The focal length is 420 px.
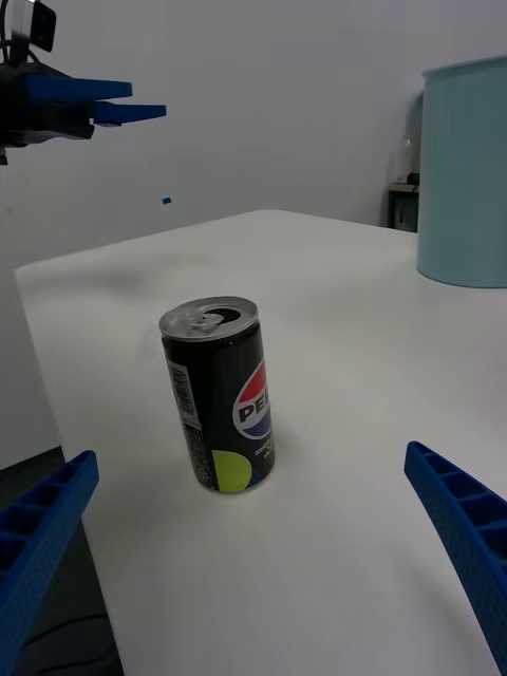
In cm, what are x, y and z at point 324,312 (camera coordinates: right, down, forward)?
(8.2, -3.2, 45.3)

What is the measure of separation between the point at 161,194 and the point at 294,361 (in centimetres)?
119.0

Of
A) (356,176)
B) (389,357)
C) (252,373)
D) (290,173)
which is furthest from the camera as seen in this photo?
(356,176)

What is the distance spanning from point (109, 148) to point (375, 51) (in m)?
1.13

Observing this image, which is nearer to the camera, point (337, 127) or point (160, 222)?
point (160, 222)

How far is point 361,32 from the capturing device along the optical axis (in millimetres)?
1554

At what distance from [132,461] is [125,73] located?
1307 millimetres

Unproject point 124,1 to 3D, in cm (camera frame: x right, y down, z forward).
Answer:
(-35.0, -95.0, 114.6)

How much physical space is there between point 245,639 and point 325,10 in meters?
1.84

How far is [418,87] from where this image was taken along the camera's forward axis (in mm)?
1790

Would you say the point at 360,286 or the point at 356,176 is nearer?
the point at 360,286

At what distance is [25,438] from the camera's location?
1453 mm

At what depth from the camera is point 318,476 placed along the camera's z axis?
0.801 feet

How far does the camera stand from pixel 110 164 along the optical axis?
1.28 meters

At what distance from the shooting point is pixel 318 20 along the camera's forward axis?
145.1 cm

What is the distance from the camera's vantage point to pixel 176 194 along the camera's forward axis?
1.42 meters

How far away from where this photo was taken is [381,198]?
1904 millimetres

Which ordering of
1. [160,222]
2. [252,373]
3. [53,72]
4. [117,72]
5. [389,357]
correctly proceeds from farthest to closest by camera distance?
[160,222] → [117,72] → [53,72] → [389,357] → [252,373]

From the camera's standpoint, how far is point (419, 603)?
0.17m

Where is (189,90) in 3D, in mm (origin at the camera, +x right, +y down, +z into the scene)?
(-191, -803, 1315)

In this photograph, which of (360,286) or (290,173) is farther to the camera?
(290,173)

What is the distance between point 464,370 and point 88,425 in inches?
11.62

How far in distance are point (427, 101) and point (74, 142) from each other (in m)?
1.09
